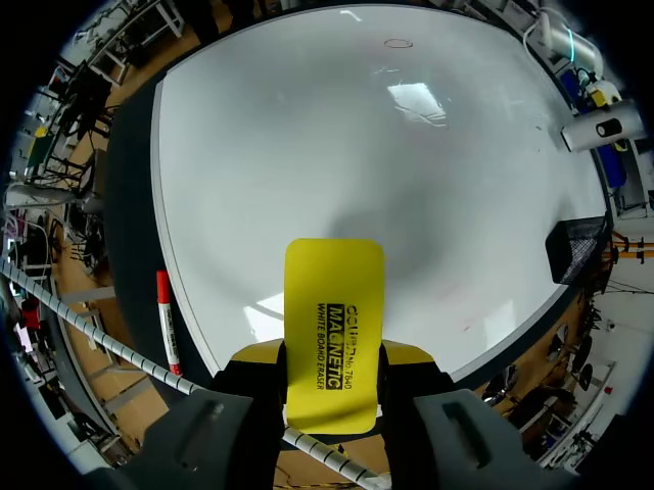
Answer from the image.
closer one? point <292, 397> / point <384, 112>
Should be point <292, 397>.
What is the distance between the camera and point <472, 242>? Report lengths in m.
Its depth is about 0.185 metres.
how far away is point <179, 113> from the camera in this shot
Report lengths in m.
Point <179, 113> sits about 0.190 metres away.
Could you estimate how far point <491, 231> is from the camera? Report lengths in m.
About 0.184 metres from the camera.
